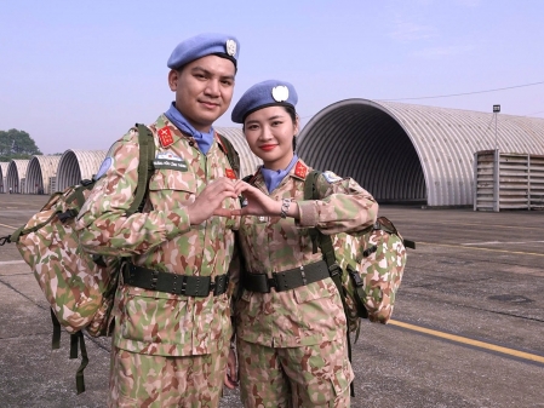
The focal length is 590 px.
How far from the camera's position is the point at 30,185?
67152mm

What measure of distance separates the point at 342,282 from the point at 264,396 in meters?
0.56

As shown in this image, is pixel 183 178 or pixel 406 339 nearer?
pixel 183 178

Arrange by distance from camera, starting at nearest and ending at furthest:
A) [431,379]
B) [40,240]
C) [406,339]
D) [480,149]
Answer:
[40,240] → [431,379] → [406,339] → [480,149]

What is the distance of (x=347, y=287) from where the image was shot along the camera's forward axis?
8.15 ft

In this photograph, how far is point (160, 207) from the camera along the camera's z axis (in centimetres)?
216

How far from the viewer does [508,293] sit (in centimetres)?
732

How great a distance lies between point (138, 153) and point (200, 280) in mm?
527

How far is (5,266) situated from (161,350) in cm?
814

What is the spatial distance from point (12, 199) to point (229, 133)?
20.3 meters

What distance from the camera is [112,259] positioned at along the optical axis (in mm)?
2218

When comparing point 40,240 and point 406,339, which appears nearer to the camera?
point 40,240

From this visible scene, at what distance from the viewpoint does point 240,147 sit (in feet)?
134

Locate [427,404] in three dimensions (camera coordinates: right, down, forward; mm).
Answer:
(976, 1269, 3781)

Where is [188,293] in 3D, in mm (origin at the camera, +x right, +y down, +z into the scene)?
(-313, 335, 2189)

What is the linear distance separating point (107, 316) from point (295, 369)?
30.2 inches

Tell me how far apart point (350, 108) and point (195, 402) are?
27.8m

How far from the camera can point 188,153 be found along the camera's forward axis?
7.49 ft

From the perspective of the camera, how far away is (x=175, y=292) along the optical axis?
217 cm

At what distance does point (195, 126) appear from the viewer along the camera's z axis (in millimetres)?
2340

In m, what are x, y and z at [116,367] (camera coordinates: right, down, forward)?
(-0.58, 0.61, 2.17)

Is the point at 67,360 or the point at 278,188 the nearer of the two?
the point at 278,188

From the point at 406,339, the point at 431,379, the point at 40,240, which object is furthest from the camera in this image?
the point at 406,339
